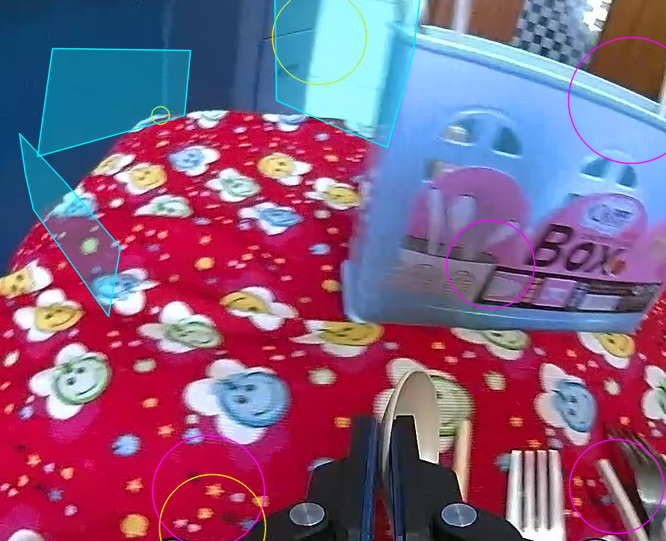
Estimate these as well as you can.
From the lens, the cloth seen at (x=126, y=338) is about 18.4 centimetres away.
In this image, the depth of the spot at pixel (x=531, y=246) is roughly 18.1 centimetres.
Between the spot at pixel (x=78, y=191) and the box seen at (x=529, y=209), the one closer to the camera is the box seen at (x=529, y=209).
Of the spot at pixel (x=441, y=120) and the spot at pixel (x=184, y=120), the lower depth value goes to the spot at pixel (x=441, y=120).
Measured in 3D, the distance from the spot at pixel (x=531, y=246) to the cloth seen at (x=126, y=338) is 18.6 centimetres.
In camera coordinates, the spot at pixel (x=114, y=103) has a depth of 58.1 centimetres.
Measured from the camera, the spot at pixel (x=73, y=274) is 22.3 centimetres away.
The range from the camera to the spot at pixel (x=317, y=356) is 18.0 centimetres.
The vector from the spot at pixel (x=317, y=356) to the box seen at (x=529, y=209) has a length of 10.8 centimetres.
